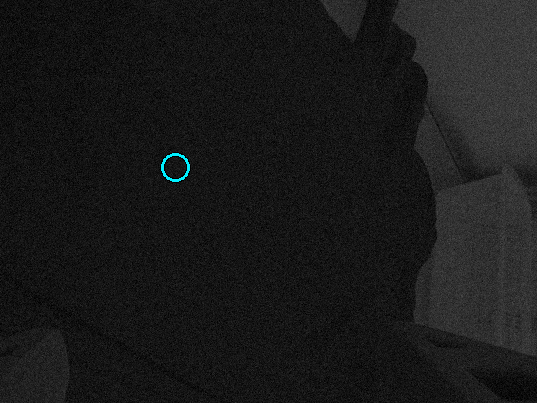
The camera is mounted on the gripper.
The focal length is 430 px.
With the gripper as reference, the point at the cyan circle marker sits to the left.
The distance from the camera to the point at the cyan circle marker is 286 mm.
